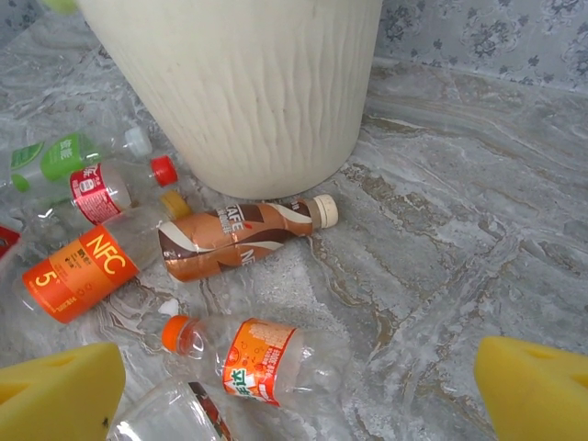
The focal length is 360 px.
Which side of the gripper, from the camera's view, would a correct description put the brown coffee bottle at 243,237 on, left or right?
left

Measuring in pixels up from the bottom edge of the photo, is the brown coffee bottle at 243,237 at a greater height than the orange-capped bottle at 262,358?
yes

